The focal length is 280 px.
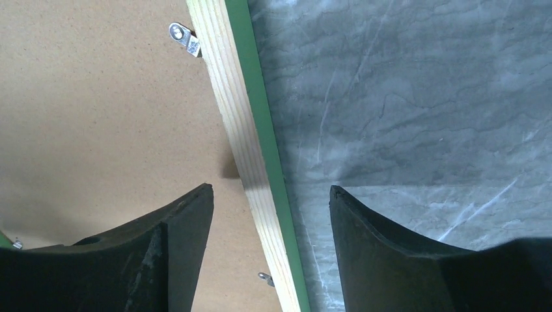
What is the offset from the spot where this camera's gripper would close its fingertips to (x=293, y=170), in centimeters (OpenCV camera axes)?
(1.3, -1.0, 1.0)

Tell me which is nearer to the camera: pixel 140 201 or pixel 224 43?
pixel 224 43

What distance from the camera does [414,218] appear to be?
157 millimetres

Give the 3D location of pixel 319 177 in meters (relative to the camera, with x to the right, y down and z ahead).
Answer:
(0.021, 0.012, 0.157)

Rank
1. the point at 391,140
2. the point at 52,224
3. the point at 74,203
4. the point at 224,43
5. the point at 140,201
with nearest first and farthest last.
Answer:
the point at 224,43
the point at 391,140
the point at 140,201
the point at 74,203
the point at 52,224

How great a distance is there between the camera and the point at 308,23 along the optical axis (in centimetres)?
11.2

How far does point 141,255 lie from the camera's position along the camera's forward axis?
7.3cm

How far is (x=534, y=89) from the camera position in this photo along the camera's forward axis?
10.5 cm

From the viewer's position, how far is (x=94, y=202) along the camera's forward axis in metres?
0.220

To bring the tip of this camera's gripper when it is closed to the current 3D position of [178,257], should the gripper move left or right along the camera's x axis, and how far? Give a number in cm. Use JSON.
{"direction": "left", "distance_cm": 3.0}

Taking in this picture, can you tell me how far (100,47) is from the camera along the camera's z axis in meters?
0.137

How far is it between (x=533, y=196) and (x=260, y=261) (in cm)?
16.4

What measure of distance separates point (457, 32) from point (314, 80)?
0.184ft

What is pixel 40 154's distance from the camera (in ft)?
0.672

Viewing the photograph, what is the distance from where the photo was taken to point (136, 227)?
0.087 metres

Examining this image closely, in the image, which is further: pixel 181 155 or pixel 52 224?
pixel 52 224

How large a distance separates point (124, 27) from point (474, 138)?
164 millimetres

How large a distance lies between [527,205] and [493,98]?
6.3cm

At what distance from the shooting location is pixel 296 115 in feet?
0.452

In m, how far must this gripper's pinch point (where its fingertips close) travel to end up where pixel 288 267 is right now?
0.059

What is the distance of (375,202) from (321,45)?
0.296 ft

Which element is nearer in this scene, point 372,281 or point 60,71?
point 372,281

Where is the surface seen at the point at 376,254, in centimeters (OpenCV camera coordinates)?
(2.6, 2.7, 7.5)

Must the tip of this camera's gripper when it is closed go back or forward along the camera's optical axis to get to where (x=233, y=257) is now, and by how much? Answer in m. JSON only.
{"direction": "forward", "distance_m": 0.062}

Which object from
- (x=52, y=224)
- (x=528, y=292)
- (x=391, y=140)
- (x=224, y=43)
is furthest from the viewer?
(x=52, y=224)

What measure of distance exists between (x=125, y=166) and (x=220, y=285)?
0.421 feet

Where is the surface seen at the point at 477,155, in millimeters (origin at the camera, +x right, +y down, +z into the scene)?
(89, 0, 126)
